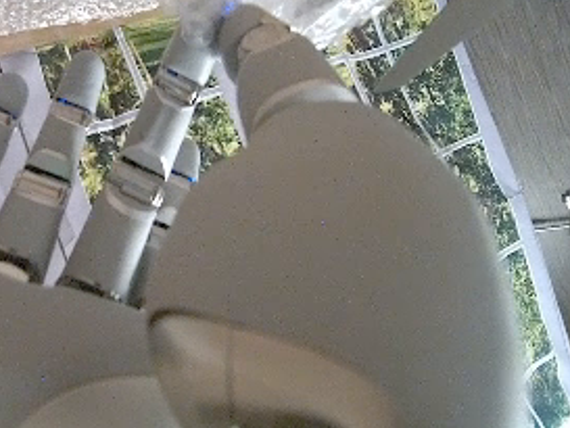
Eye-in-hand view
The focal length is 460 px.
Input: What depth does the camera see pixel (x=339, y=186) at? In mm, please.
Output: 64 mm
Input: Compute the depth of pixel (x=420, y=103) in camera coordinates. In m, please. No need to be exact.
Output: 0.91 m
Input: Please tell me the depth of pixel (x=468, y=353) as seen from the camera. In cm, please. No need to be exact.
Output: 6 cm
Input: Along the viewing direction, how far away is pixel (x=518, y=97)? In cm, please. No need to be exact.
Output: 194 cm
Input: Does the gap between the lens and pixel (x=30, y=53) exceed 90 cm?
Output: No
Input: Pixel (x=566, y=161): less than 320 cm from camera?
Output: Yes
